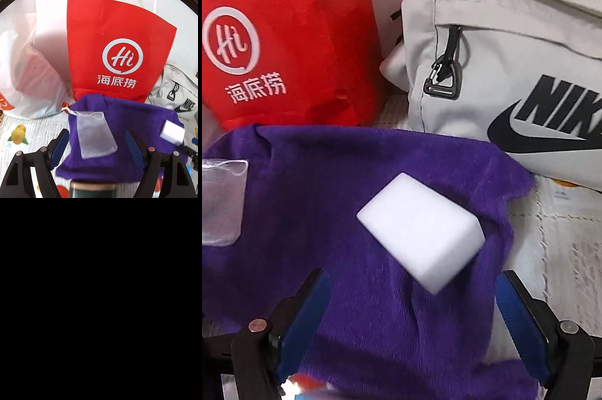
> Give the 3D distance separating the pale Nike bag at pixel (556, 94) and pixel (342, 24). Answer in inches.
7.6 in
> Taking depth into account, what's the distance between the pouch at pixel (213, 204) and the white sponge block at pixel (420, 230) (inches)?
9.5 in
> I'd like the distance from the camera to the pale Nike bag at pixel (556, 94). Answer in inches.
6.3 in
> Tell me: the pouch at pixel (213, 204) or the white sponge block at pixel (420, 230), which is nearer the camera?
the white sponge block
> Pixel (290, 186) or pixel (451, 385), farther from camera?
pixel (290, 186)
> Tell me how far into the scene pixel (523, 62) sits, measured from the camera. Answer in inches.
6.3 in
> Give me the range from the camera to pixel (342, 24). Answer in inches.
7.7 in
> What distance is there between pixel (361, 172) and pixel (396, 326) (inches)?
5.8 in
